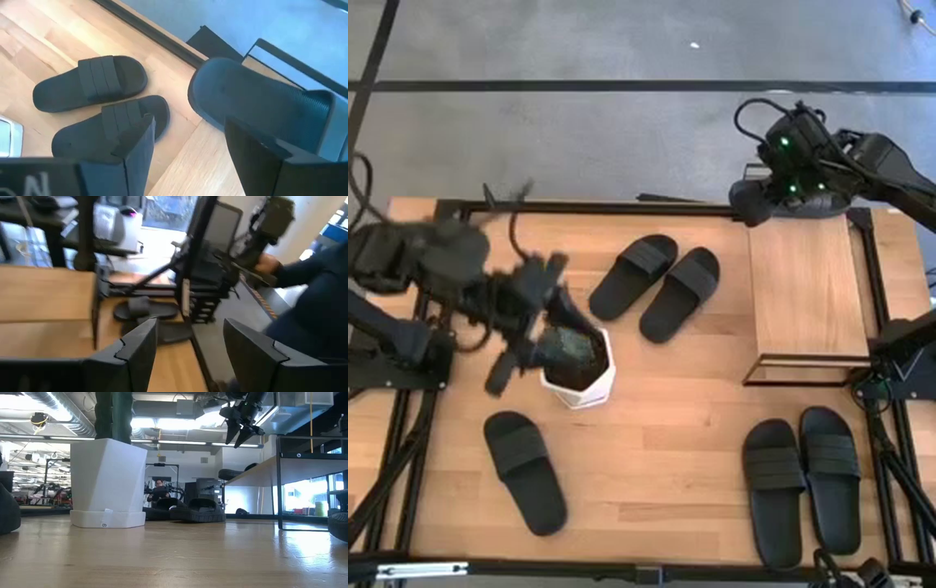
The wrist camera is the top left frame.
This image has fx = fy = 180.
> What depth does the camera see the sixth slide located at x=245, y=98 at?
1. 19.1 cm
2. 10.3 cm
1
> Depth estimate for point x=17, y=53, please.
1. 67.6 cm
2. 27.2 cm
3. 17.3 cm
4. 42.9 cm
4
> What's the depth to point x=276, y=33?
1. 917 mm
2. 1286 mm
2
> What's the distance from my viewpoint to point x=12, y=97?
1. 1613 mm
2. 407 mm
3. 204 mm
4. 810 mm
2
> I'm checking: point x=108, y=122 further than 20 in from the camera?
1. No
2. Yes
1
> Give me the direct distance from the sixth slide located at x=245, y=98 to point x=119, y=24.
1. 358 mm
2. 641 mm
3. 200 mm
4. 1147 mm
1
